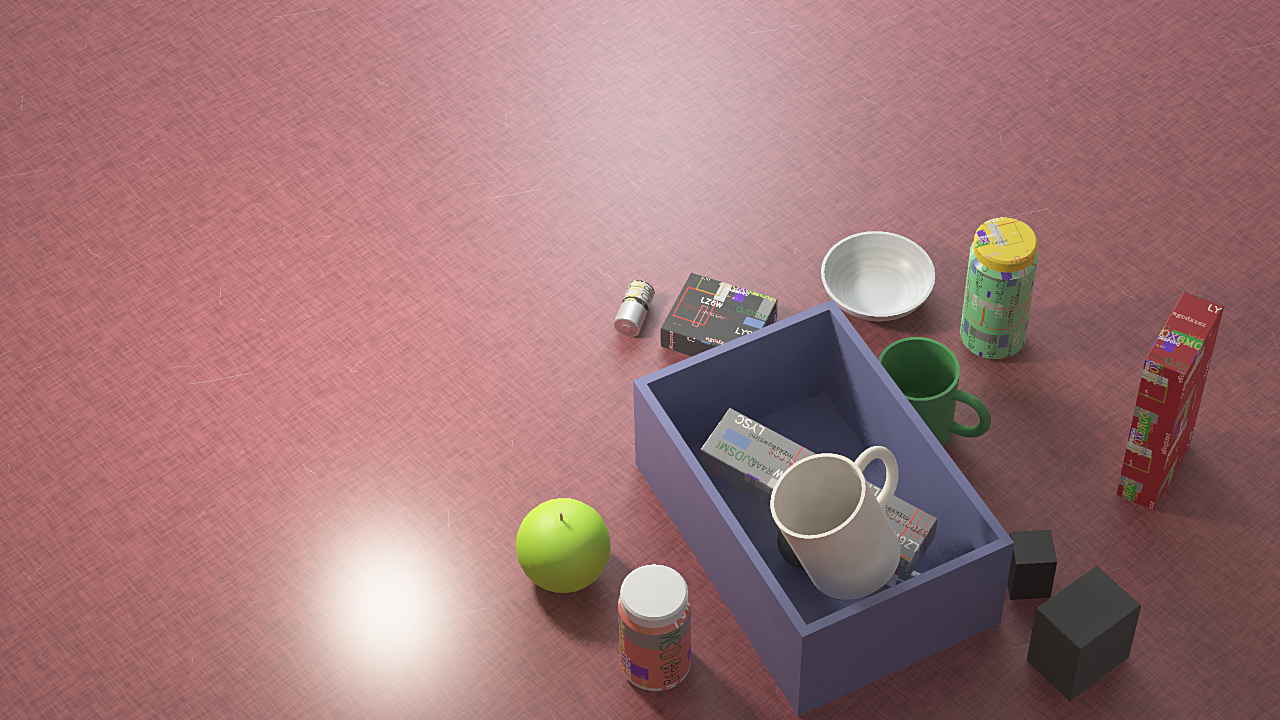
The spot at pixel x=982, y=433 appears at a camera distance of 2.28 meters.
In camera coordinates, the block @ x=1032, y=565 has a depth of 2.17 meters.
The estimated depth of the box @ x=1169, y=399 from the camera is 2.15 meters.
